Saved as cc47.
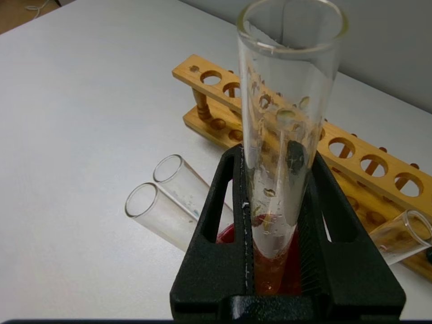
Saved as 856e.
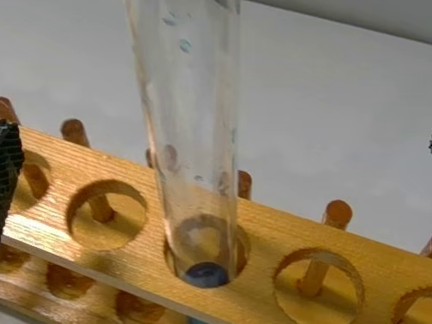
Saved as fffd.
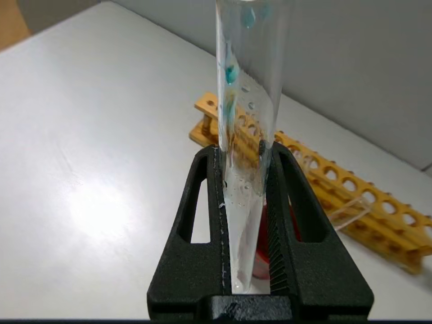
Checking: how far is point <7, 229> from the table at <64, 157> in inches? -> Roughly 4.8 inches
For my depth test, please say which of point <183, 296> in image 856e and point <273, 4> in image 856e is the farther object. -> Point <273, 4> in image 856e
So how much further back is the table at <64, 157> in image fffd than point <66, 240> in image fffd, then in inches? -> Roughly 2.7 inches
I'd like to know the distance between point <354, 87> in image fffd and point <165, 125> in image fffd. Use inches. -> Roughly 13.5 inches
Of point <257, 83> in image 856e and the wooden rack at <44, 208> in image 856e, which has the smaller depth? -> The wooden rack at <44, 208> in image 856e
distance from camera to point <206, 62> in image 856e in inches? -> Roughly 3.5 inches
